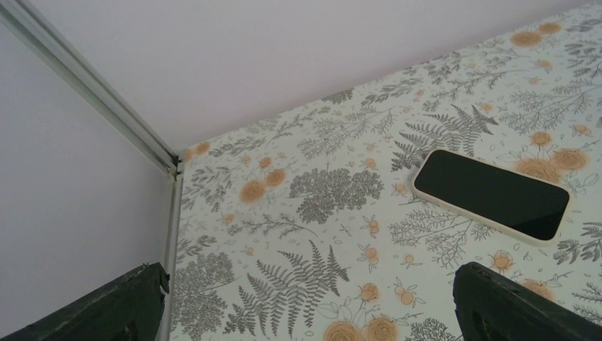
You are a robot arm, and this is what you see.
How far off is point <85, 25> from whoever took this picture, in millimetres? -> 402 mm.
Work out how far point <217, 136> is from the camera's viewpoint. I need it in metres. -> 0.566 m.
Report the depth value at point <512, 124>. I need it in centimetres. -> 40.1 cm.
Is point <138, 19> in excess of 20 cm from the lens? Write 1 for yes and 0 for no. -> 1
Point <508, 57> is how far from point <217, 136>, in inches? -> 19.6 in.
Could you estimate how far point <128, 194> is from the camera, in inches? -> 18.3 in.
